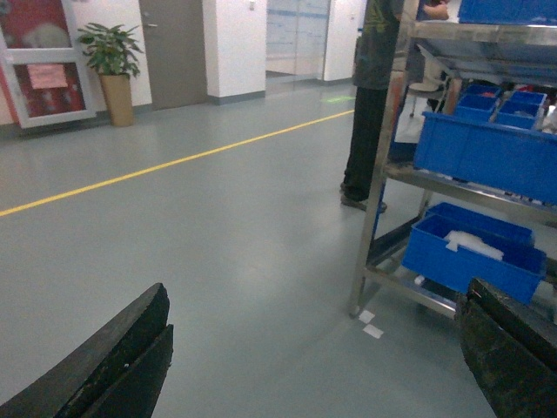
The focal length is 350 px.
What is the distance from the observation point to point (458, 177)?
3.537 ft

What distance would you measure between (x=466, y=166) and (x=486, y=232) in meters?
0.525

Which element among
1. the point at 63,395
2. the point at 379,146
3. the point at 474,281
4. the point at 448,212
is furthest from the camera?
the point at 448,212

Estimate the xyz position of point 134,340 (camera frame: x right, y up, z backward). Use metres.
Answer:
(-0.035, -0.028, -0.081)

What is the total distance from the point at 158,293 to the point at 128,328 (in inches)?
0.61

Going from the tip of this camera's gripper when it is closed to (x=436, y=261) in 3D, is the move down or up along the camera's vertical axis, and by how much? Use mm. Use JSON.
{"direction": "down", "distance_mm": 141}

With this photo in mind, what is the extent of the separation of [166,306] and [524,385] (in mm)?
89

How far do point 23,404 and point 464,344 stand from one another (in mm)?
111

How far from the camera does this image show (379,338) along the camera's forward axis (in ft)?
4.592

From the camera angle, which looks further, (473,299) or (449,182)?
(449,182)

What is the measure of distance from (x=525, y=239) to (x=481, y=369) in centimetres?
164.1

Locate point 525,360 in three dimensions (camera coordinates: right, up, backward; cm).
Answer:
(5.0, -3.0, -7.4)

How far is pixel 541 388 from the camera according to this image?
2.75 inches

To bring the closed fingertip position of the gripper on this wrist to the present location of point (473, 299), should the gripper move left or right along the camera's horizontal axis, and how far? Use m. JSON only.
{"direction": "right", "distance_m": 0.042}

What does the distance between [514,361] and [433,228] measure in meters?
1.567

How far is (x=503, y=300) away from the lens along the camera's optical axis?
8.8cm

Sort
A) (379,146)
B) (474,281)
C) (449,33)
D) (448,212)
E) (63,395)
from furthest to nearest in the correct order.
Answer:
(448,212)
(379,146)
(449,33)
(474,281)
(63,395)

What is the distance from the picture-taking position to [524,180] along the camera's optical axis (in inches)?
38.43

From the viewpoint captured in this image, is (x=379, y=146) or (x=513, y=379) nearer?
(x=513, y=379)

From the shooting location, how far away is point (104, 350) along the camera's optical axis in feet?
0.237

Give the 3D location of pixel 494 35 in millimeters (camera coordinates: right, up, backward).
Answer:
(507, 446, -855)

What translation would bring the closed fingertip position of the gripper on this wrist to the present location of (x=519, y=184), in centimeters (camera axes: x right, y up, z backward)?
(64.5, 11.6, -88.6)

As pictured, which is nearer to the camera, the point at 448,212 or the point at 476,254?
the point at 476,254

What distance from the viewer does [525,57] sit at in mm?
954

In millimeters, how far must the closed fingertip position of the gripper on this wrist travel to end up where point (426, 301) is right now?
1254

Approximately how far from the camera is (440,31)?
92.1 cm

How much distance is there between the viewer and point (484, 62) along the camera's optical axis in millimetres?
1113
